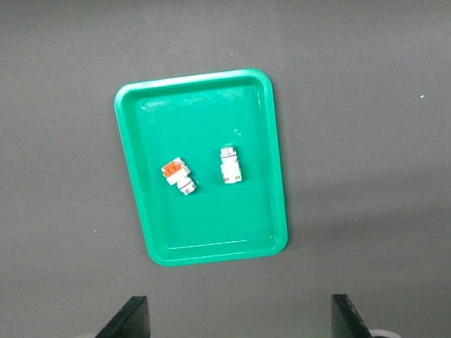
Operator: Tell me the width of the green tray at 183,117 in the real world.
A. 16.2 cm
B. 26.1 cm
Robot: B
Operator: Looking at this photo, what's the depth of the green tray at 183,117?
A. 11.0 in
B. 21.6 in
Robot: B
